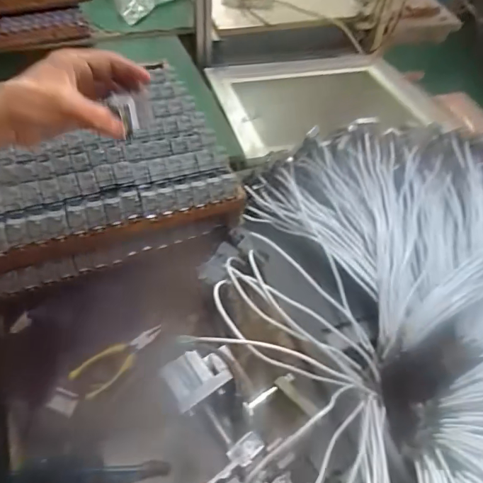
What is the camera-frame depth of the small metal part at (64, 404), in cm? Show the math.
Opposite edges: (50, 396), (75, 408)
Real size across the view: about 3.4 cm
Apparent size = sqrt((75 - 50)^2 + (408 - 396)^2) = 28 px
Focal length: about 420 px
Depth = focal length * real size / apparent size = 420 * 3.4 / 28 = 51.0 cm
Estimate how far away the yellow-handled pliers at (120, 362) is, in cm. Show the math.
Opposite edges: (70, 388), (160, 332)
Real size across the view: about 14.5 cm
Apparent size = sqrt((160 - 70)^2 + (388 - 332)^2) = 106 px
Depth = focal length * real size / apparent size = 420 * 14.5 / 106 = 57.5 cm
